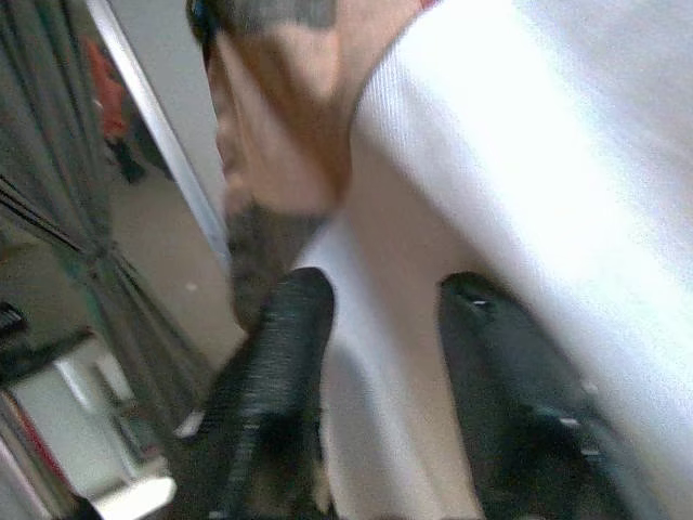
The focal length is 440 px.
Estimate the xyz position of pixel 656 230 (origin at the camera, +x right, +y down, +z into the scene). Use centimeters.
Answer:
(5.2, -0.5, 7.2)

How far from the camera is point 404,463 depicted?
122 mm

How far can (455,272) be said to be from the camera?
0.087 meters

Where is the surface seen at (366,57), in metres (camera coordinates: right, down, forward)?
(0.004, -0.043, 0.092)

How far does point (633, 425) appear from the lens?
0.205 feet

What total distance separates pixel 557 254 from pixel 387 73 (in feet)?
0.159

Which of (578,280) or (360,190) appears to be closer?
(578,280)

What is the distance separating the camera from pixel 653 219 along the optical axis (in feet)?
0.238

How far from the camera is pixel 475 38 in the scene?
8.3cm

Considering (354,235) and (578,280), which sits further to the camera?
(354,235)

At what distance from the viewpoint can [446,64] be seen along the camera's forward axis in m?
0.083

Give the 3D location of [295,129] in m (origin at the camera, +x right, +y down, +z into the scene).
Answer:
(-0.015, -0.037, 0.121)

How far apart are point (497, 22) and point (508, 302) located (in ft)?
0.181

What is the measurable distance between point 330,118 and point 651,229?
0.234 feet

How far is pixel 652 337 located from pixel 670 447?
0.016m

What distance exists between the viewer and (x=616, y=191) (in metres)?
0.074

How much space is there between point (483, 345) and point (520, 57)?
0.055 m

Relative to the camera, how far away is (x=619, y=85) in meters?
0.075

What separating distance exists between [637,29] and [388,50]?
4.4 cm

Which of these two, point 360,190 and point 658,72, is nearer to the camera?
point 658,72

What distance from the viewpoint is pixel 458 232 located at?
0.270ft
